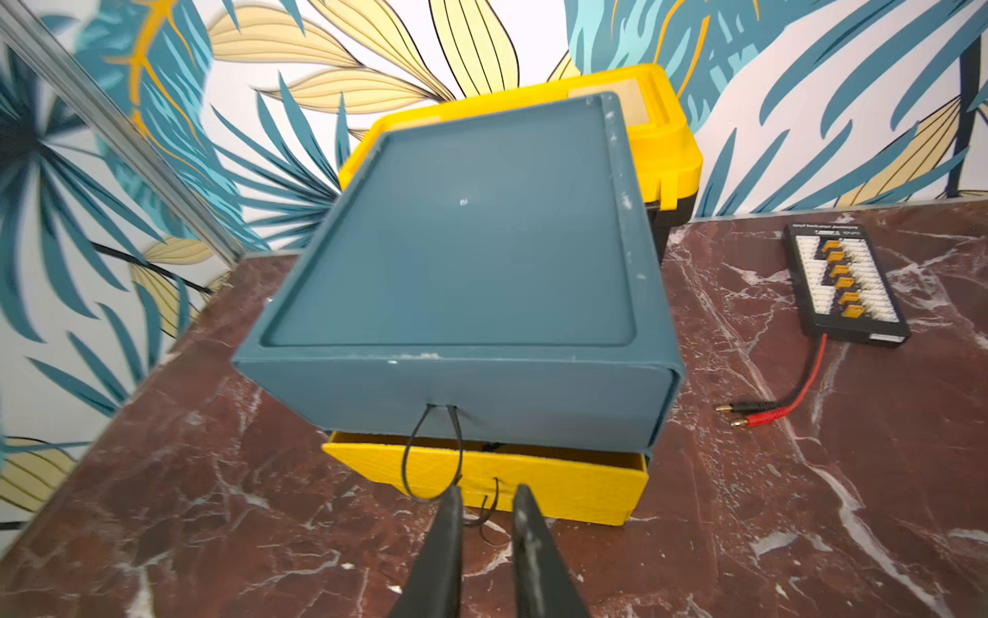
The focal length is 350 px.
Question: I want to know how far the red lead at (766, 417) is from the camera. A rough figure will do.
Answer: It's 30 centimeters away.

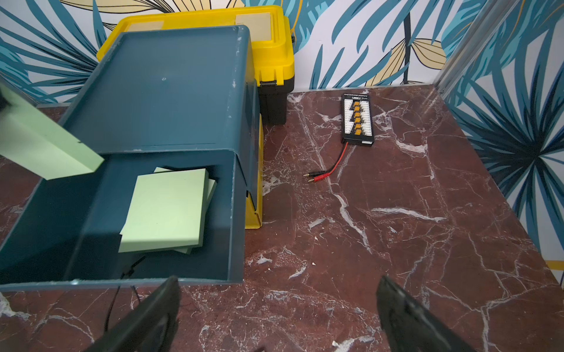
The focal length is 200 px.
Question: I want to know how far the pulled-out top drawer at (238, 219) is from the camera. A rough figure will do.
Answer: It's 17 centimeters away.

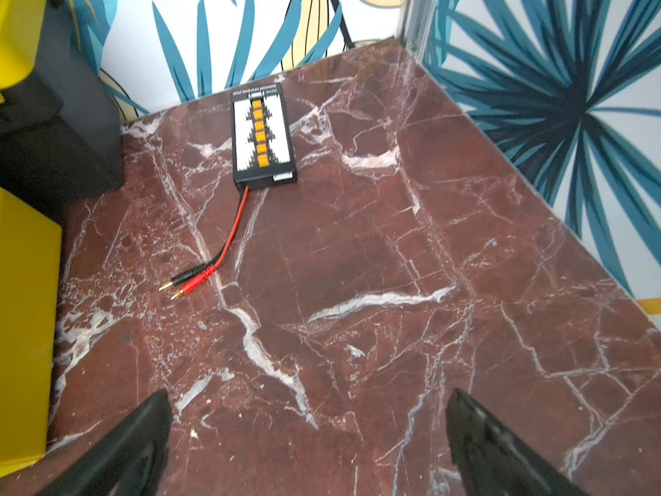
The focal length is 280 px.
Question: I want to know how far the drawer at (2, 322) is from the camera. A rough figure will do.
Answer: It's 21 centimeters away.

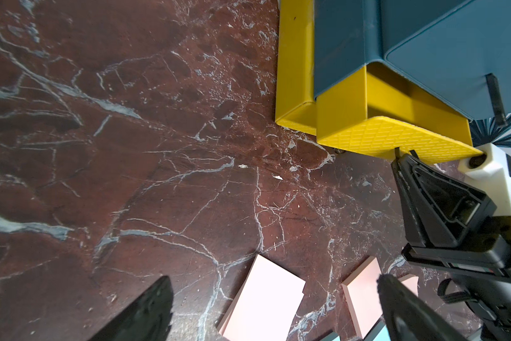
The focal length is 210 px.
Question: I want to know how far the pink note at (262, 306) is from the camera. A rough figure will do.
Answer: It's 23 centimeters away.

